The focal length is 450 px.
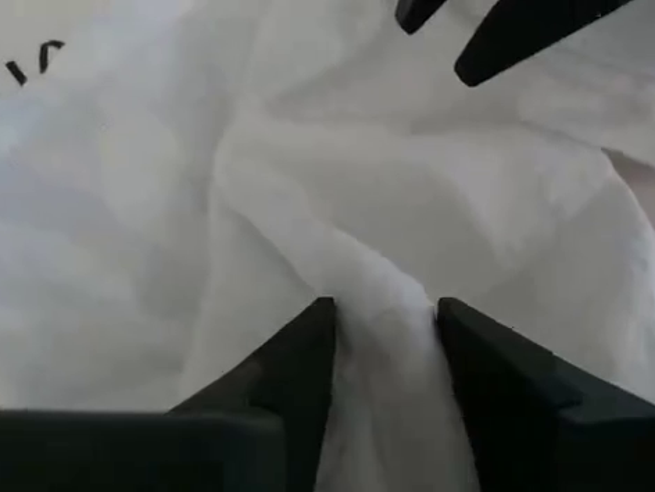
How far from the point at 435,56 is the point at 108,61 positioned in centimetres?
12.1

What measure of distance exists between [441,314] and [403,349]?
0.52 inches

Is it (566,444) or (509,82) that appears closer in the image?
(566,444)

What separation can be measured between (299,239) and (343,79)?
0.208 feet

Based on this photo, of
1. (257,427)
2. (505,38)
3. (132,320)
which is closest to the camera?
(257,427)

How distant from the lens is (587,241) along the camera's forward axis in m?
0.127

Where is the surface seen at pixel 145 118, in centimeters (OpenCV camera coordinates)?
(-6.5, -4.5, 16.5)

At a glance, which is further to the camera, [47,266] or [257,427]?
[47,266]

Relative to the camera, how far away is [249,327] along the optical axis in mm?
132

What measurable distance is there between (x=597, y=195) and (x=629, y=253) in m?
0.021

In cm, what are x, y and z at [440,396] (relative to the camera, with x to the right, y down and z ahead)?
(2.7, 3.5, 10.4)

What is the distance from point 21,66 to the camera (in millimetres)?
192

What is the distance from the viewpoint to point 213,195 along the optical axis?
149 millimetres

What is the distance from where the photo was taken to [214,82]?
6.69 inches

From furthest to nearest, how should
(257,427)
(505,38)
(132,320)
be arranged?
(132,320), (505,38), (257,427)

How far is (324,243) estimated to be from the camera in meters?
0.129

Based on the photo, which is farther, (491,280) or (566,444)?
(491,280)

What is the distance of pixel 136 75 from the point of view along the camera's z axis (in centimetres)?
17.2

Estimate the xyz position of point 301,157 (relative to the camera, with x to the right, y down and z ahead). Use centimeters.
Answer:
(-0.8, -2.8, 14.6)

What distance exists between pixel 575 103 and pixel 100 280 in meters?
0.167

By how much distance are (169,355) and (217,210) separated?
47 mm

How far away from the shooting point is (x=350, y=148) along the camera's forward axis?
0.144 meters

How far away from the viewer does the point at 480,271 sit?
13.2 centimetres
